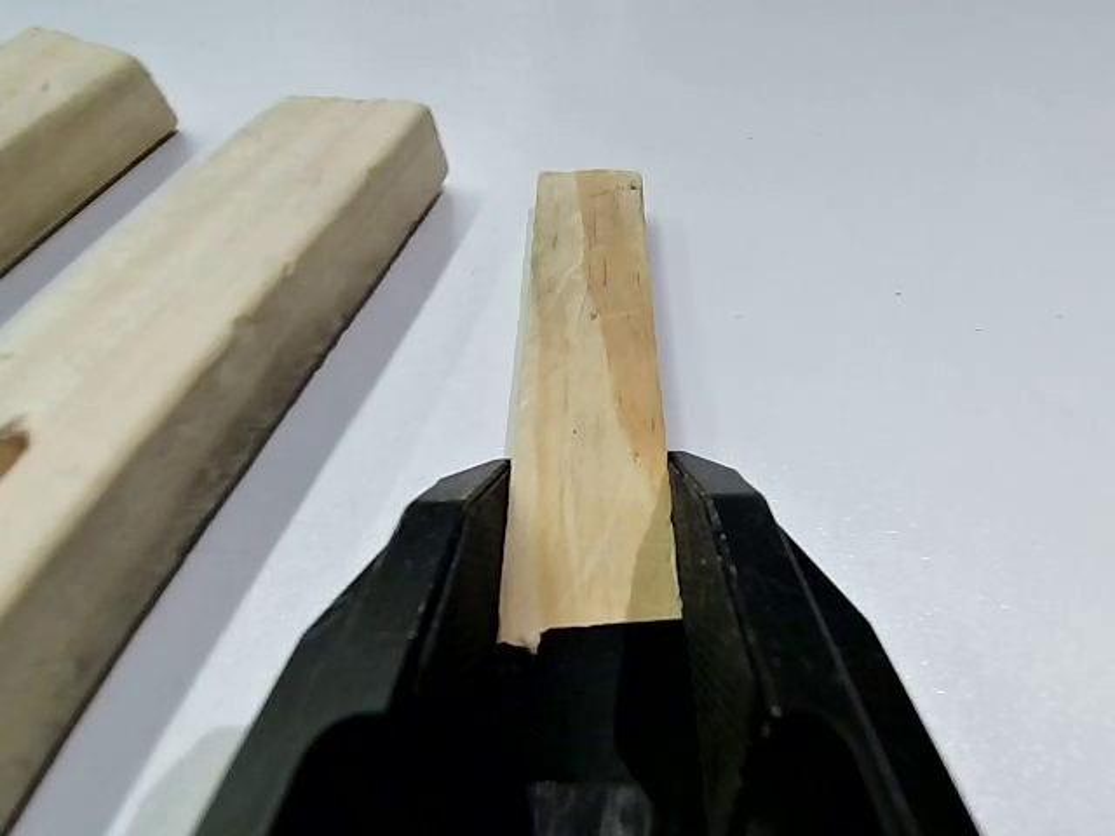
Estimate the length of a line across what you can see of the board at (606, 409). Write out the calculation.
Actual span ≈ 2.8 cm
Opposite edges: (514, 409), (661, 409)
Span in pixels = 661 - 514 = 147 px
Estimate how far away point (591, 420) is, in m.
0.100
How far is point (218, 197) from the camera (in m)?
0.120
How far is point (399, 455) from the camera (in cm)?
10.4
